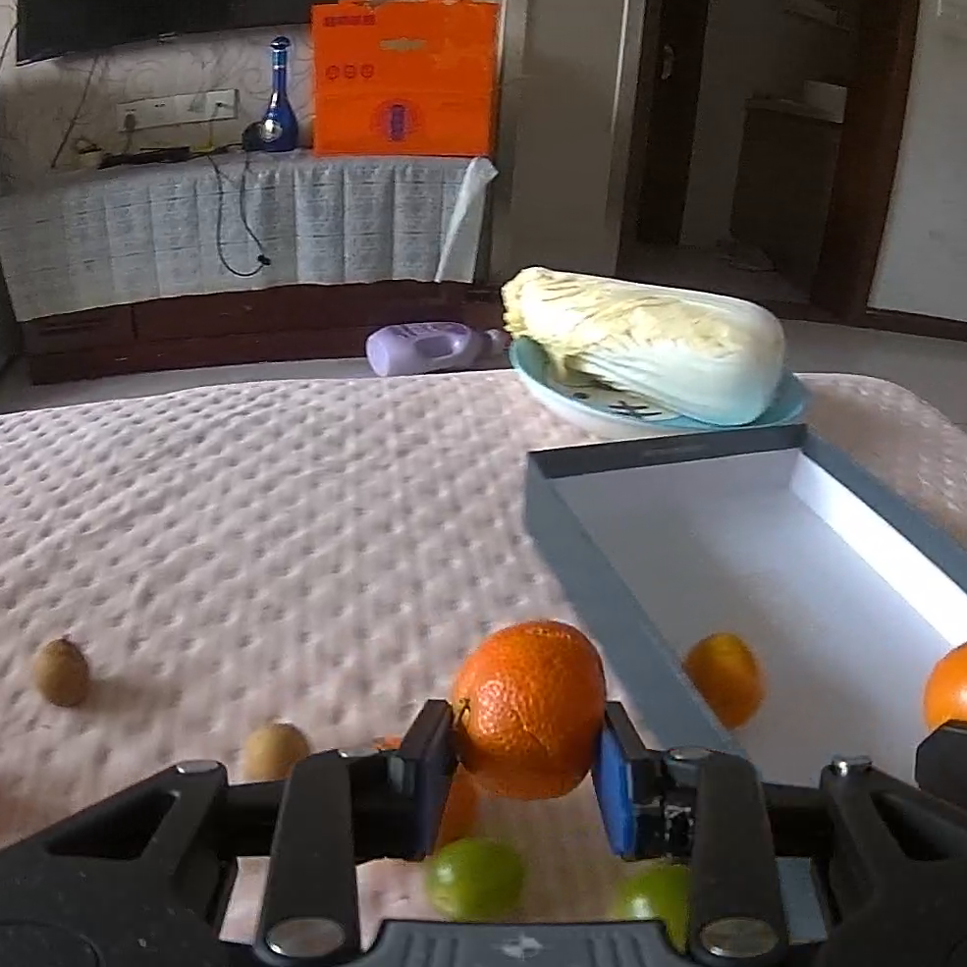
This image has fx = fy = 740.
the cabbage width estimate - 3.0 in
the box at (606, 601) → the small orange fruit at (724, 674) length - 2.2 in
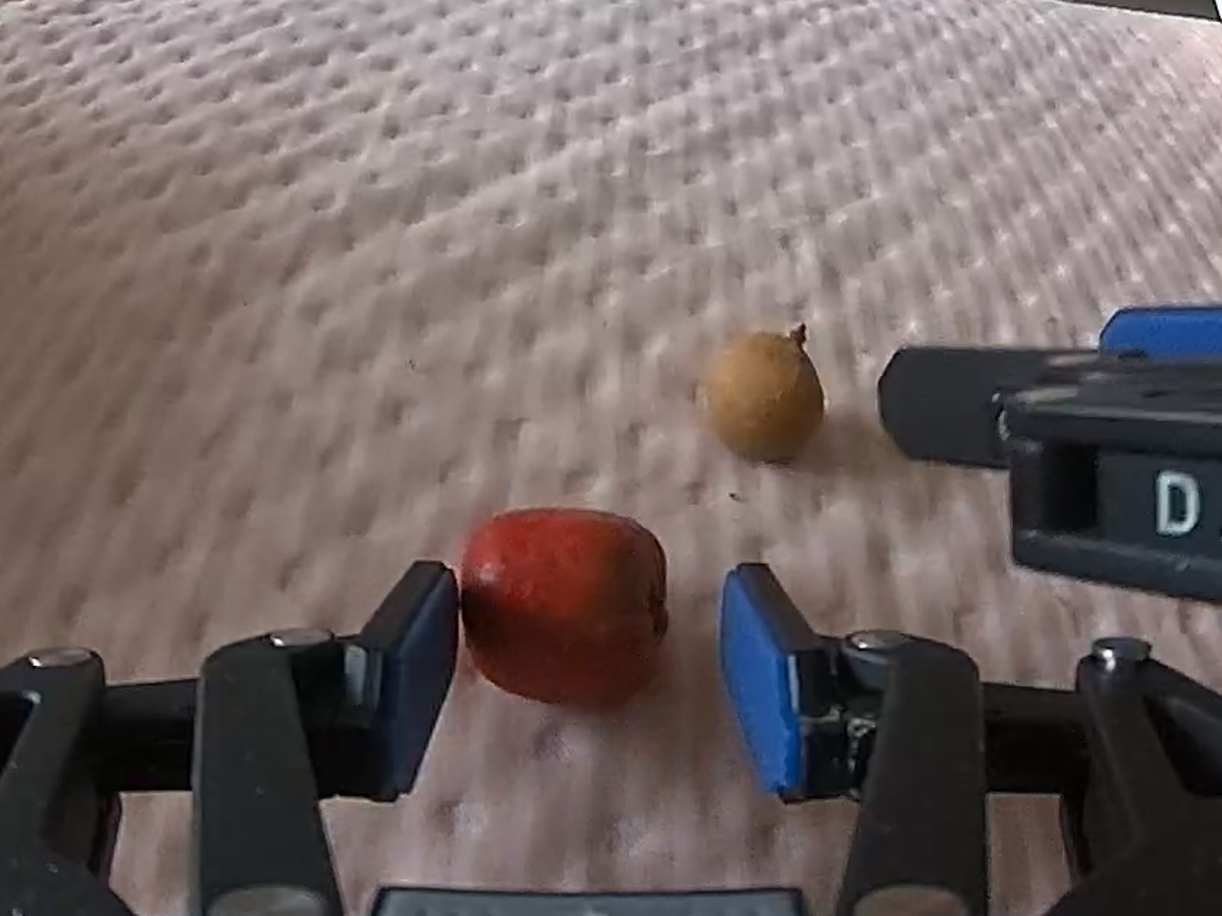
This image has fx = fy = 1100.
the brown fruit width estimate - 1.0 in
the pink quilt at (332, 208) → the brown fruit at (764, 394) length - 5.3 in
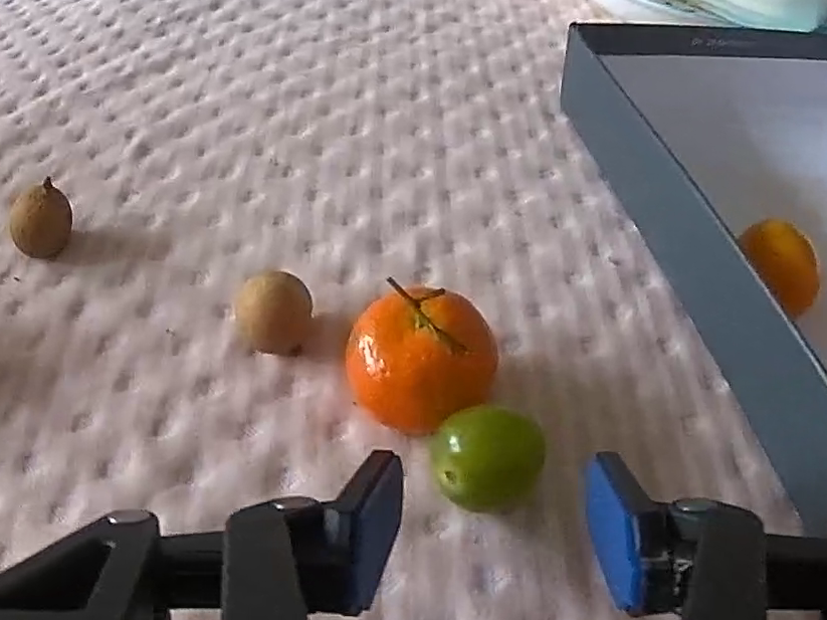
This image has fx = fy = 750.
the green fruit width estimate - 1.1 in
